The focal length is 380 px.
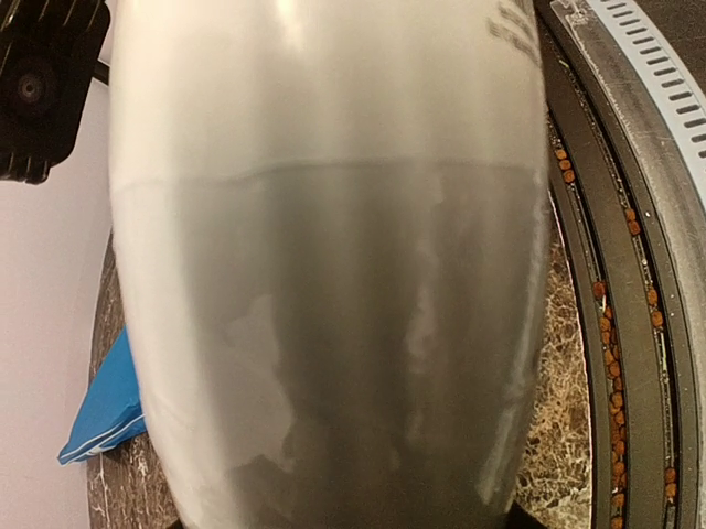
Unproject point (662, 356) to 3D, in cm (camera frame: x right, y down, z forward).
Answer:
(16.3, 4.6, 14.1)

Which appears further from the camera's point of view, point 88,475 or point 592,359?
point 88,475

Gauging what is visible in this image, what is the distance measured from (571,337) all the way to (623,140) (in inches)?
4.89

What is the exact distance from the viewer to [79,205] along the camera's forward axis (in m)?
0.625

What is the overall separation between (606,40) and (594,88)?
0.049m

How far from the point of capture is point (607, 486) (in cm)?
13.7

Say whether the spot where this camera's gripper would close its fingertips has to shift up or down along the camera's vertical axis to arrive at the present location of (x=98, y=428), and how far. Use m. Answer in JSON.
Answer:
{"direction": "down", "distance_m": 0.150}

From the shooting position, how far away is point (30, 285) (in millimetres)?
515

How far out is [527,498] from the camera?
3.11 inches

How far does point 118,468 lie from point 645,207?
0.630 meters

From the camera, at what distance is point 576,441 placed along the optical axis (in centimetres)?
15.6

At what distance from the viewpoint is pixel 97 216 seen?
656 mm

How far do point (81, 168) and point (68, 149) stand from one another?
2.473 ft

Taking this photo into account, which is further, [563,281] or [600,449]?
[563,281]

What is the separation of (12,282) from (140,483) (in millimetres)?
681

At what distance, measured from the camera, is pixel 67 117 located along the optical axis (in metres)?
0.073

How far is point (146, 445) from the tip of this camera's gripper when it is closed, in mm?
408

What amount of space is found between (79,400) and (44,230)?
321 mm

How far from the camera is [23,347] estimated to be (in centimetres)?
48.1

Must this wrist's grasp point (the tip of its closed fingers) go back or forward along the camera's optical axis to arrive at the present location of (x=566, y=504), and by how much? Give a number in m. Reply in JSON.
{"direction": "back", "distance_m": 0.031}

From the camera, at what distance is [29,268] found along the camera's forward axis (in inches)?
20.42

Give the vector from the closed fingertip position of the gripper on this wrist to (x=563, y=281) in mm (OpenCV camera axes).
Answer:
(119, -45, 93)

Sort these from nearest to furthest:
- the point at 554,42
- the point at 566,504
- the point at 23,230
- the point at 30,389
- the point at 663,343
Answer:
the point at 566,504
the point at 663,343
the point at 554,42
the point at 30,389
the point at 23,230

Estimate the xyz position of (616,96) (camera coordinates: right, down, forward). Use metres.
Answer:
(0.175, -0.109, 0.182)

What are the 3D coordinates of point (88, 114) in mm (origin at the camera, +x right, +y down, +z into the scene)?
(-565, -337, 663)

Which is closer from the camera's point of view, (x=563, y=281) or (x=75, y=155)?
(x=563, y=281)

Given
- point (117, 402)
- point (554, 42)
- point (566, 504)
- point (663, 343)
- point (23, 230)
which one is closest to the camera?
point (566, 504)
